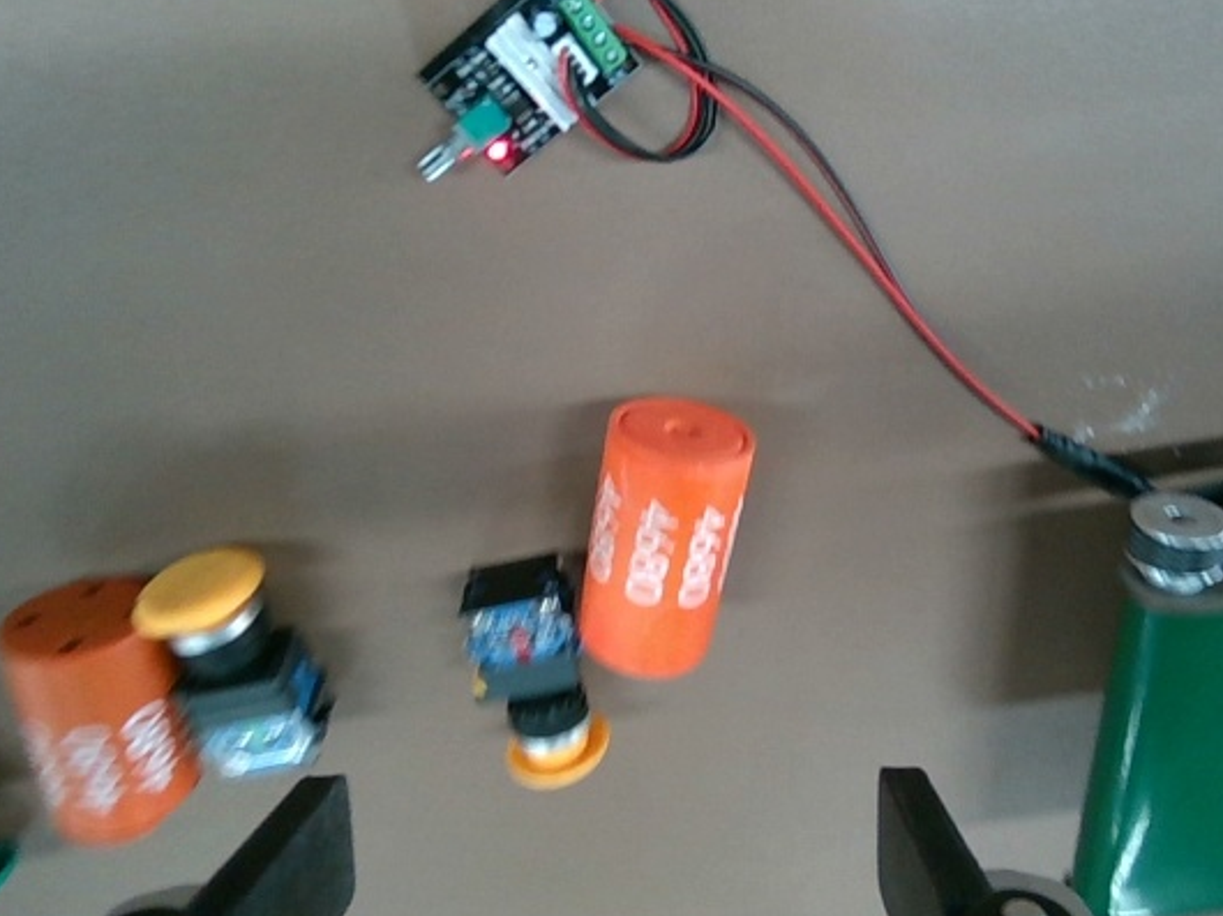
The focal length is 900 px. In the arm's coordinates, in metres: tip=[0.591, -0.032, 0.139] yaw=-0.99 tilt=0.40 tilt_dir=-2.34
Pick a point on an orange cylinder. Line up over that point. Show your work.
Orange cylinder: at (665, 538)
Going straight down, the gripper lands at: (603, 475)
Gap right in the image: about 0.017 m
Gap up in the image: about -0.016 m
Image right, in the arm's axes = (cos(yaw), sin(yaw)) = (cos(-0.99), sin(-0.99)) = (0.549, -0.836)
Image up, in the arm's axes = (-sin(yaw), cos(yaw)) = (0.836, 0.549)
Move = gap right * image right + gap up * image up = 0.017 * (0.549, -0.836) + (-0.016) * (0.836, 0.549) = (-0.004, -0.023) m
New position = tip + move = (0.591, -0.032) + (-0.004, -0.023) = (0.587, -0.055) m
Length of the move = sqrt((-0.004)^2 + (-0.023)^2) = 0.023 m
Lined up before moving (within 0.02 m)? 0.023 >= 0.02, so no
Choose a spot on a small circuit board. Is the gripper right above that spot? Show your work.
Small circuit board: at (520, 72)
Going straight down, the gripper lands at: (603, 475)
Gap right in the image: about -0.015 m
Gap up in the image: about 0.112 m
Image right, in the arm's axes = (cos(yaw), sin(yaw)) = (cos(-0.99), sin(-0.99)) = (0.549, -0.836)
Image up, in the arm's axes = (-sin(yaw), cos(yaw)) = (0.836, 0.549)
Move = gap right * image right + gap up * image up = -0.015 * (0.549, -0.836) + 0.112 * (0.836, 0.549) = (0.085, 0.074) m
New position = tip + move = (0.591, -0.032) + (0.085, 0.074) = (0.676, 0.042) m
Length of the move = sqrt(0.085^2 + 0.074^2) = 0.113 m
Lined up (within 0.02 m)? 0.113 >= 0.02, so no
